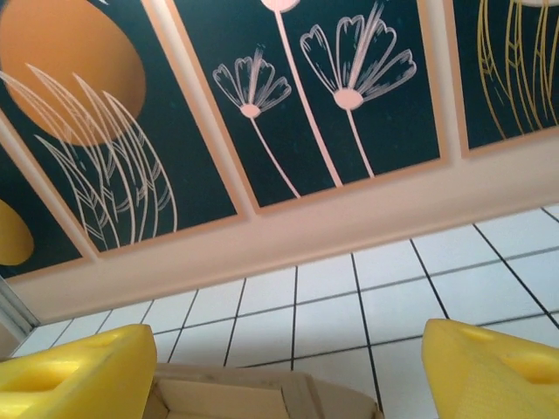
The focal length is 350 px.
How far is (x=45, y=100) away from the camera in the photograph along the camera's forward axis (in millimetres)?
554

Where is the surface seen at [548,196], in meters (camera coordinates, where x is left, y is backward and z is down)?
(-0.428, -0.542, -0.026)

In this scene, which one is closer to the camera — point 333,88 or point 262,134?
point 333,88

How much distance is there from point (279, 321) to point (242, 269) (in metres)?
0.18

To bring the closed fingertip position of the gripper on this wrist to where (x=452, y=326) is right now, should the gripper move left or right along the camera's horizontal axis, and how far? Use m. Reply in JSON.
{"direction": "right", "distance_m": 0.040}

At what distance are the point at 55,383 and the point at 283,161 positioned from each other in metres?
0.51

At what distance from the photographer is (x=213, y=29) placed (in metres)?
0.48

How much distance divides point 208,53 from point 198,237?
322 mm

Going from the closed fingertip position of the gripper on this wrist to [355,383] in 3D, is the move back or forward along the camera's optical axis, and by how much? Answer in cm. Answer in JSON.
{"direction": "forward", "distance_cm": 29.5}

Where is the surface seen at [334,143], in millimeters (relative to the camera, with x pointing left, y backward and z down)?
(-87, -547, -110)

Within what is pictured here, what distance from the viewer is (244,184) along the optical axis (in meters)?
0.59

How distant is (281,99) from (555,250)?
42.9 cm

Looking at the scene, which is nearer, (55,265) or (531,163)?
(531,163)

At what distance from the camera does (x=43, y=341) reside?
69.4cm

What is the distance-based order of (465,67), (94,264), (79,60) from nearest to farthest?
1. (465,67)
2. (79,60)
3. (94,264)

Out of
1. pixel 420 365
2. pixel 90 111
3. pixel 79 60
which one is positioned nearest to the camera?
pixel 420 365

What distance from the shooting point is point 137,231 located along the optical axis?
2.165 ft

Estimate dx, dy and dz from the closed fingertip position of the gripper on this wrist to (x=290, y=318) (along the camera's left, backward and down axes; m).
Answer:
(-0.015, -0.419, 0.122)

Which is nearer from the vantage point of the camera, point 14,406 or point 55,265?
point 14,406

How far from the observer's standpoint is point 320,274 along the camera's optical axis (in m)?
0.58

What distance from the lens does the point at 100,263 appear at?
70.4cm

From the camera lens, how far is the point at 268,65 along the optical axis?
1.640ft

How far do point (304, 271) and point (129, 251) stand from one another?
0.35 meters

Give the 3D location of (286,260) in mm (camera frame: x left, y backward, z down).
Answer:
(-14, -644, 88)

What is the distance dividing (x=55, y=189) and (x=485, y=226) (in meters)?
0.75

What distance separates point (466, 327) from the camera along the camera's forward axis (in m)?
0.08

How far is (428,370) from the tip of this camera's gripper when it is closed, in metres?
0.04
